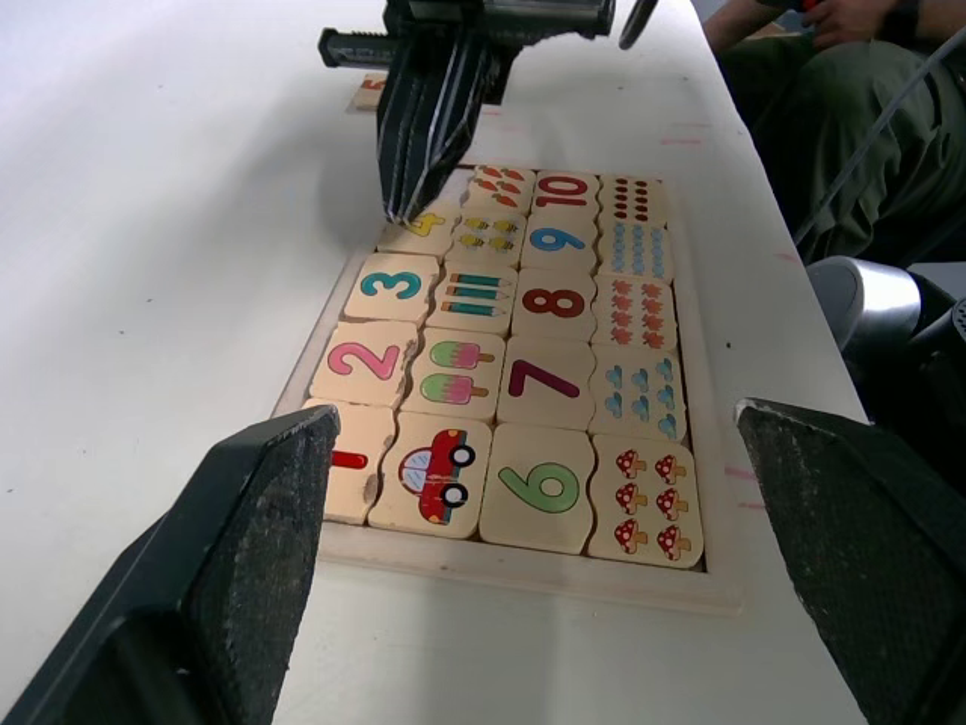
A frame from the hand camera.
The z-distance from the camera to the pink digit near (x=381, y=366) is 19 cm.
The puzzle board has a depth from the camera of 16 cm.
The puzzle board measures 13 cm across.
